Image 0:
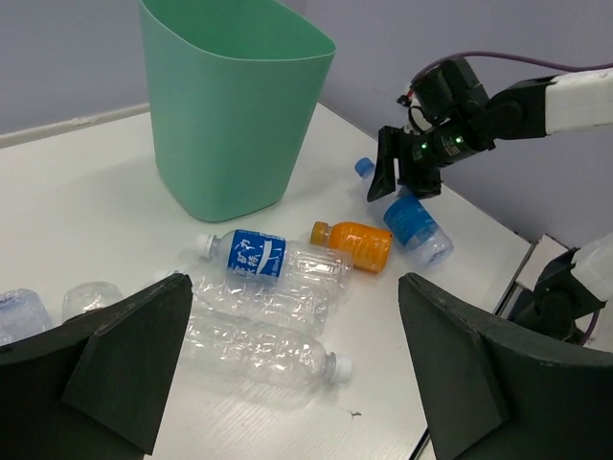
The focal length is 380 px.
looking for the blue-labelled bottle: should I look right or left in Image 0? right
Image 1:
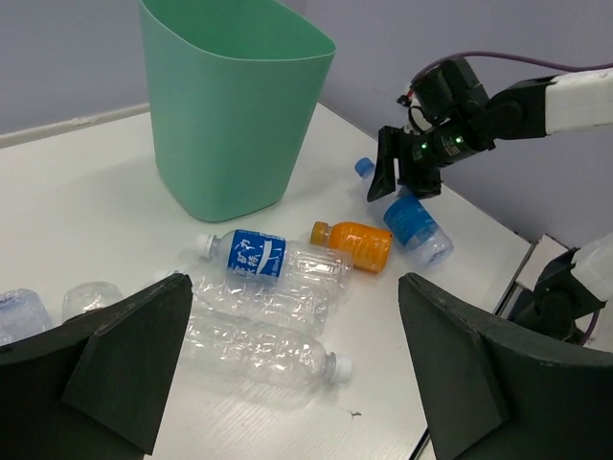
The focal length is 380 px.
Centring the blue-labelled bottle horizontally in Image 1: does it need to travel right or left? left
